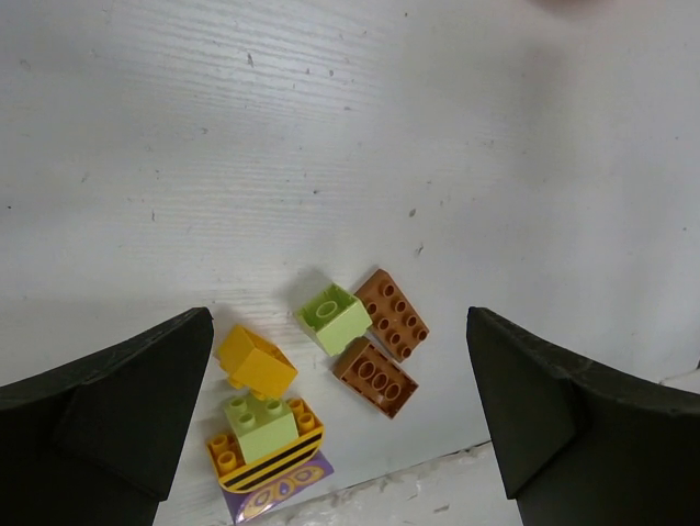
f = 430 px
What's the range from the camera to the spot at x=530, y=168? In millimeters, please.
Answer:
322 mm
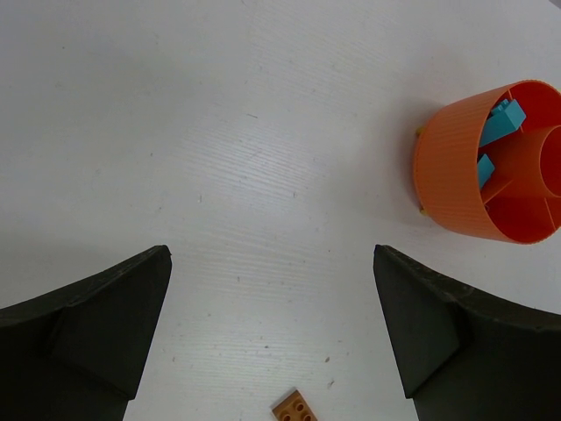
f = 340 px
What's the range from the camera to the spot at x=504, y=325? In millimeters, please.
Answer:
61 mm
